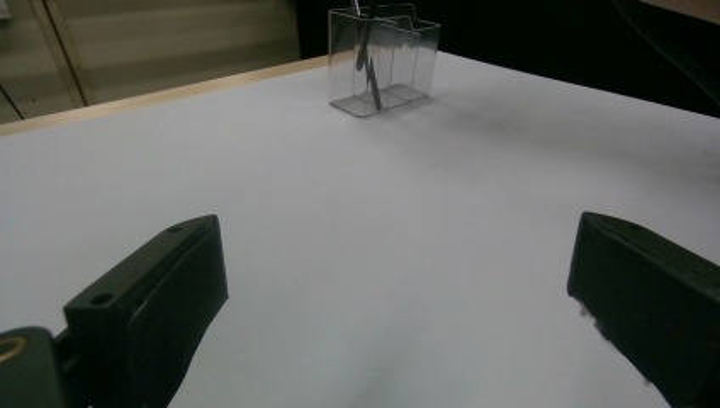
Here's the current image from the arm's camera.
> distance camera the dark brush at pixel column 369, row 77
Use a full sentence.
The dark brush at pixel column 369, row 77 sits 389 mm from the camera.
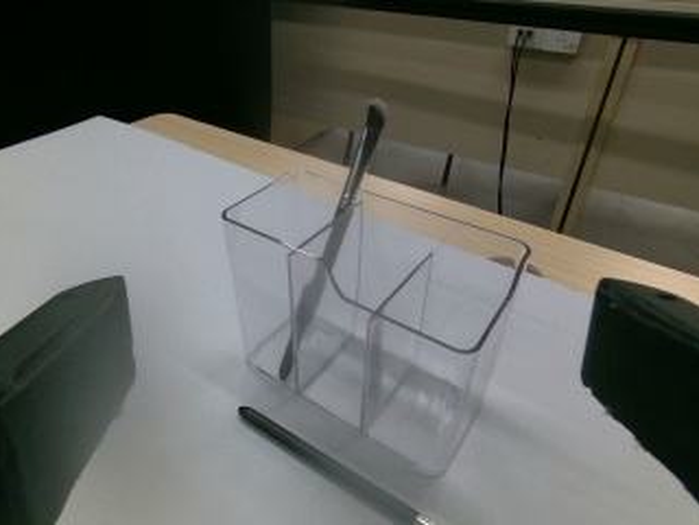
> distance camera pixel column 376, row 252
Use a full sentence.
Pixel column 376, row 252 sits 255 mm from the camera.
